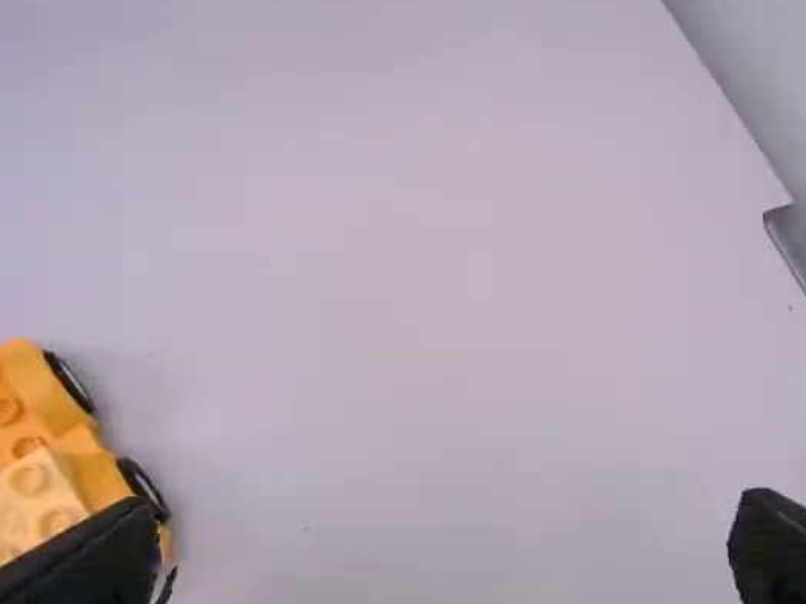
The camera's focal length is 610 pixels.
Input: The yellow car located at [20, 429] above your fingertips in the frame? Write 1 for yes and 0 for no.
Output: 1
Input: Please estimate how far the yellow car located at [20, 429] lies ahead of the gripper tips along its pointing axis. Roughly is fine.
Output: 9 centimeters
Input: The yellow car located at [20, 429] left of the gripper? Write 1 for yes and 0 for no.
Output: 1
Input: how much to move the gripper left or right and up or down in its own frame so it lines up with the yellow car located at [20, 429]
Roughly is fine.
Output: left: 14 centimeters; down: 5 centimeters
